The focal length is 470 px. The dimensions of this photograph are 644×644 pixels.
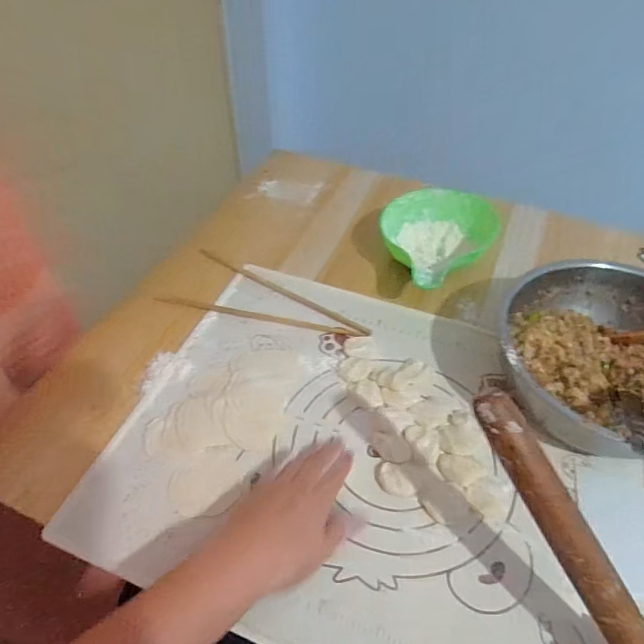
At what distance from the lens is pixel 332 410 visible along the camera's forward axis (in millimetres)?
484

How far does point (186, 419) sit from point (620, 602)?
0.382 metres

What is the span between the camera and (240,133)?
3.922ft

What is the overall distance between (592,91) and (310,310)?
2.505 ft

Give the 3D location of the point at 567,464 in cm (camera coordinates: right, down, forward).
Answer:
(23.7, 14.1, 45.1)

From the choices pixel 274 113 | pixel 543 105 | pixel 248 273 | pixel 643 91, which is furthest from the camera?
pixel 274 113

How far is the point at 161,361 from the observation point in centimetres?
51.7

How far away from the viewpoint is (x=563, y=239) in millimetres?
706

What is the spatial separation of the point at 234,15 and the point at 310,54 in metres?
0.186

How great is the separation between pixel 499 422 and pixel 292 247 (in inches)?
17.81

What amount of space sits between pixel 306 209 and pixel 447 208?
21.0 cm

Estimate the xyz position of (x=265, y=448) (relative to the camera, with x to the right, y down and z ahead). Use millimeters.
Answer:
(-57, 127, 450)

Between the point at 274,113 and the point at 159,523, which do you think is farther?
the point at 274,113

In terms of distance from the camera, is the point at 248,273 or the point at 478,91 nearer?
the point at 248,273

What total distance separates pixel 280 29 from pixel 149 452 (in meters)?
1.024

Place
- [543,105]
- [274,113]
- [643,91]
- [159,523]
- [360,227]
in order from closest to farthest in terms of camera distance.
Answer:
1. [159,523]
2. [360,227]
3. [643,91]
4. [543,105]
5. [274,113]

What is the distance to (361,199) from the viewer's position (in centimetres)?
76.0

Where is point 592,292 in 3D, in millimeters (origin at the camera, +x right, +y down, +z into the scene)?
(307, -30, 556)

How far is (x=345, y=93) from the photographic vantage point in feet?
3.993

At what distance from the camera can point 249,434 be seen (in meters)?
0.457

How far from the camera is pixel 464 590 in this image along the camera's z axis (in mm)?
368

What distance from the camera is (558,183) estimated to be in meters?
1.068

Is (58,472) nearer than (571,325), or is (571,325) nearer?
(58,472)
